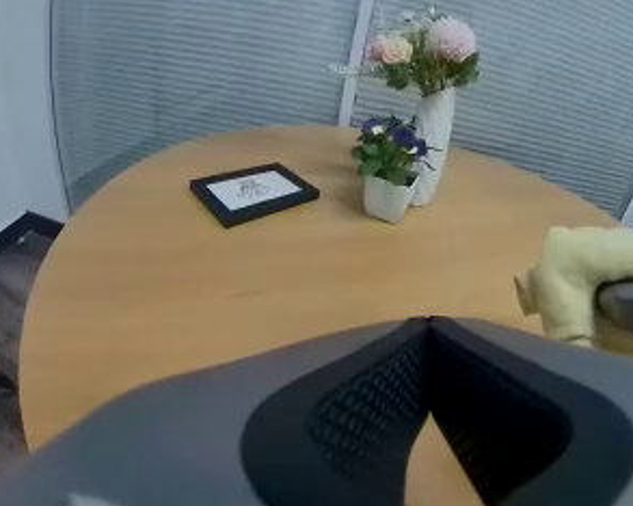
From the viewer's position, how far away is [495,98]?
735 mm

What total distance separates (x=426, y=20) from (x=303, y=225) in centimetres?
32.9

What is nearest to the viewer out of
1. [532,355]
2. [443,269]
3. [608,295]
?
[532,355]

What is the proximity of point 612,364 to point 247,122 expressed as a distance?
978 millimetres

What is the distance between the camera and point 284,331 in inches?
12.24

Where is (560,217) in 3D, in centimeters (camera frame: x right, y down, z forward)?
(46.6, -4.7, 51.7)

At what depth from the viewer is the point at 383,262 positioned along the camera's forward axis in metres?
0.394

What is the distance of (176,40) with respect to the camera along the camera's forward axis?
0.816 meters

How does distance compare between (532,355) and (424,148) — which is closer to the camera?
(532,355)

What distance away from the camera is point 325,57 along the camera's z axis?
76.6cm

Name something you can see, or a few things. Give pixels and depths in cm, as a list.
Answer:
- cloth (582, 275): 15.0 cm

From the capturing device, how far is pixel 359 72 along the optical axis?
38.6 cm

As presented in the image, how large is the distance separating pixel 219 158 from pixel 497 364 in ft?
1.852

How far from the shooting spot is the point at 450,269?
15.41 inches

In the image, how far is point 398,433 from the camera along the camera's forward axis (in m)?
0.091

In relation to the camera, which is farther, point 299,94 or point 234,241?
point 299,94

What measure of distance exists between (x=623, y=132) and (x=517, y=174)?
51.1cm

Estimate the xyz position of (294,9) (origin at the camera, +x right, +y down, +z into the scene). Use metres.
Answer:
(-0.096, -0.602, 0.709)
